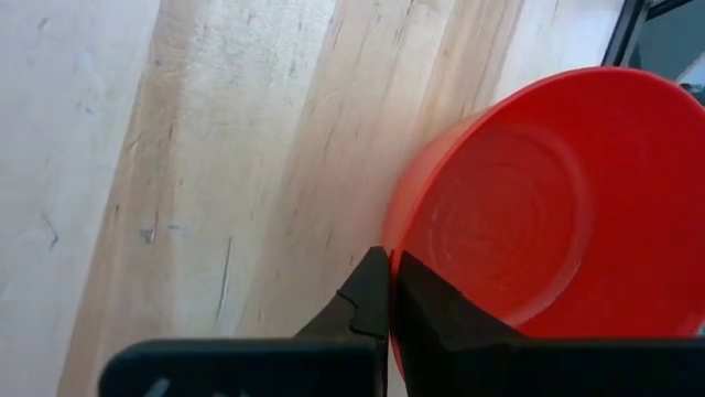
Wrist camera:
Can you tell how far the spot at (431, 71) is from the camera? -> 0.139 metres
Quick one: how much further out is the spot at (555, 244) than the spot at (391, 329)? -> 0.062 metres
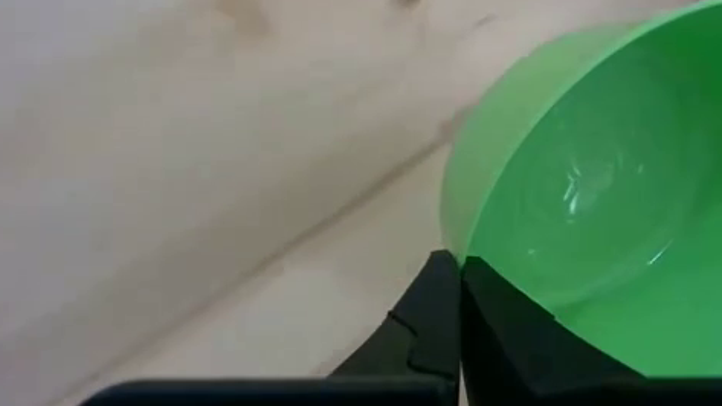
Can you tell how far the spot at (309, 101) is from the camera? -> 0.230 metres
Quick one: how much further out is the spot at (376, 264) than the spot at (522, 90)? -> 0.121 metres
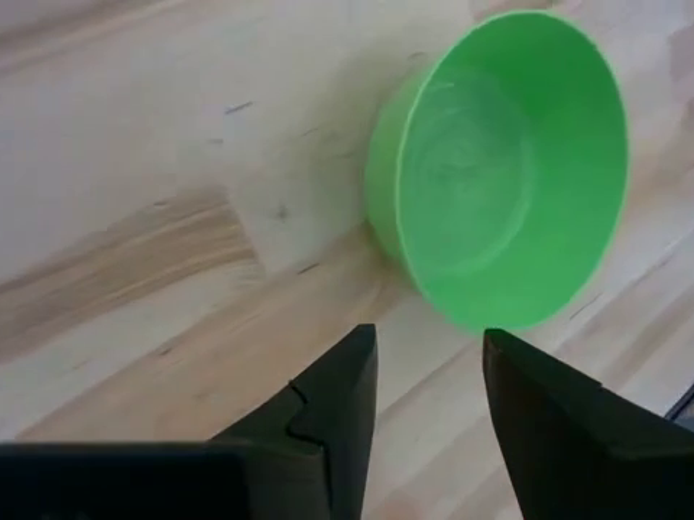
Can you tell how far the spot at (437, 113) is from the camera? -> 0.196 metres
